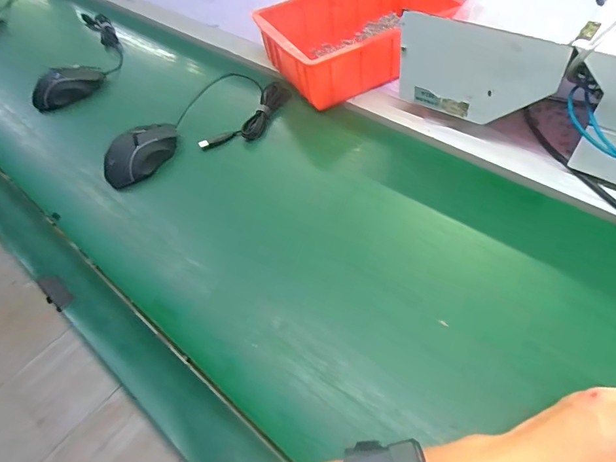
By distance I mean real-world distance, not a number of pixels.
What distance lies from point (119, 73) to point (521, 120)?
72.0cm

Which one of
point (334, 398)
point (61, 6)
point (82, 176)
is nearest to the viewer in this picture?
point (334, 398)

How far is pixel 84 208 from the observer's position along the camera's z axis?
1.853 ft

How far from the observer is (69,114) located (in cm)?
75.3

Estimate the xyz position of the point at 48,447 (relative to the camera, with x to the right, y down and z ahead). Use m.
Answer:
(-0.783, 0.663, 1.255)

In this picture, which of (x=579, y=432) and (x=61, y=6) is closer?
(x=579, y=432)

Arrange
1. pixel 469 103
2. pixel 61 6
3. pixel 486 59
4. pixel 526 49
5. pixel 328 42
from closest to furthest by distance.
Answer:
pixel 526 49
pixel 486 59
pixel 469 103
pixel 328 42
pixel 61 6

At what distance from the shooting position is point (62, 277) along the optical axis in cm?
48.1

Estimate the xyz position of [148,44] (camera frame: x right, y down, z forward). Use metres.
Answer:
(-0.328, -0.389, 0.834)

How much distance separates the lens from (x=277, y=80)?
658 millimetres

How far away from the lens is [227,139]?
60.4 cm

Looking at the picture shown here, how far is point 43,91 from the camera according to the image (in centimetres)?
70.7

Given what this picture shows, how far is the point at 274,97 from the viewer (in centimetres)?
62.1

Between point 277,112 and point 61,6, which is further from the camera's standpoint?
point 61,6

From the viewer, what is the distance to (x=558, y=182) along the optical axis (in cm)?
44.9

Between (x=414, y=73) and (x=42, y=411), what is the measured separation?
1.478 metres

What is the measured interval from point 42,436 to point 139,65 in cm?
118.2

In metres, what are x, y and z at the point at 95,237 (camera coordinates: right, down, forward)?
(-0.280, 0.008, 0.541)

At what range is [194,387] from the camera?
1.223 ft

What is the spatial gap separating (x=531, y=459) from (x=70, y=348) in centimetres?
149.3

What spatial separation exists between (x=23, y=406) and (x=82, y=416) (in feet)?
0.747

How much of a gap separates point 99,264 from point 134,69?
1.537ft
